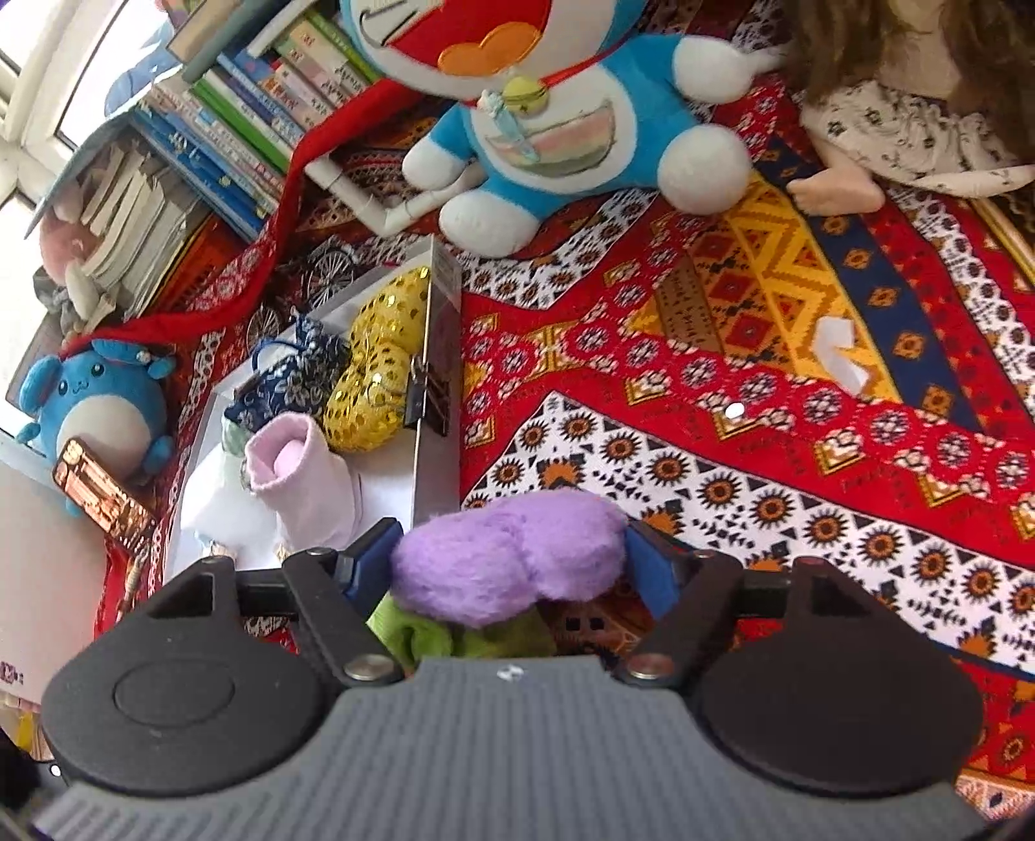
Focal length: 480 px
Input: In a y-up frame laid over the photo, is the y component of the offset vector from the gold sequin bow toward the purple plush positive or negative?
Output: negative
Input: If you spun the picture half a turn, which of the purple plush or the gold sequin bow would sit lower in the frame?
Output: the gold sequin bow
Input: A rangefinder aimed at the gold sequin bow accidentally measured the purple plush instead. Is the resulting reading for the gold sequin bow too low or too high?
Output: too low
